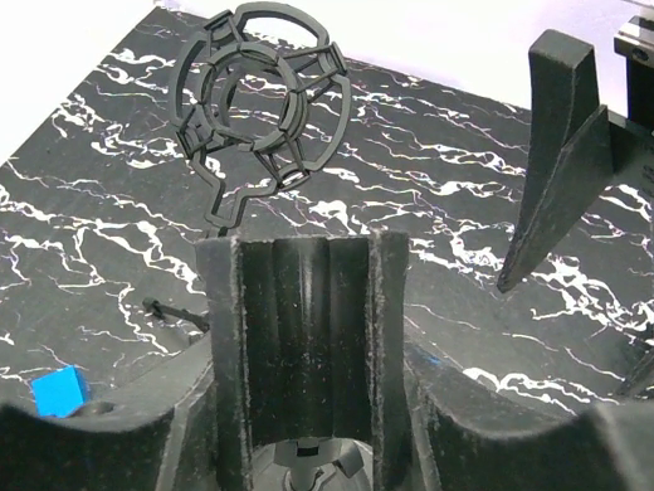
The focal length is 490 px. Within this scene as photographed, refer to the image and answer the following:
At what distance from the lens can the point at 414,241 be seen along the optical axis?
0.524 metres

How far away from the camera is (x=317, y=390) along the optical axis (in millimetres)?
98

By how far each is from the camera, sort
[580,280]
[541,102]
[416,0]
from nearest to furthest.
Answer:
1. [541,102]
2. [580,280]
3. [416,0]

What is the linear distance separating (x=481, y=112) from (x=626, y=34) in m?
0.497

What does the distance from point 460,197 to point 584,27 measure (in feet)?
0.819

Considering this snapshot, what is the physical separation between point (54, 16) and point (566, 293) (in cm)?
63.5

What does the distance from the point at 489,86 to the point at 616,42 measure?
525 mm

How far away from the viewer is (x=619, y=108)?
0.642m

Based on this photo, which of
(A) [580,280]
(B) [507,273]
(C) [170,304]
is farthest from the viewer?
(A) [580,280]

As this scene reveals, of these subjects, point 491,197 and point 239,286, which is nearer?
point 239,286

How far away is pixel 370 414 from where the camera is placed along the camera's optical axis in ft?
0.311

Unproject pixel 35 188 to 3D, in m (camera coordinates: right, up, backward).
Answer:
(-0.310, 0.061, -0.516)

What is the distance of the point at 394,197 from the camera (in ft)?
1.822

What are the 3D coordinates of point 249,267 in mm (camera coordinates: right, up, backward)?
(-14, -4, -92)

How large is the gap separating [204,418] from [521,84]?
68.9 cm

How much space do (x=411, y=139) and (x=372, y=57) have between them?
0.517 feet

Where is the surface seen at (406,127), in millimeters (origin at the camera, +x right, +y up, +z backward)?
(99, 146, -618)

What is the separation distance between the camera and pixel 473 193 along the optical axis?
56.9 centimetres

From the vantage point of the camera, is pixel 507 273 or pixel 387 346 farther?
pixel 507 273

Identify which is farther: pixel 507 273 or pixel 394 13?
pixel 394 13

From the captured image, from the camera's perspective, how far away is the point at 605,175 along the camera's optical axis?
23.5cm

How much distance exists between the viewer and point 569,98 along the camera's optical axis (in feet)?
0.602

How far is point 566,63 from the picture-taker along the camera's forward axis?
0.173 metres
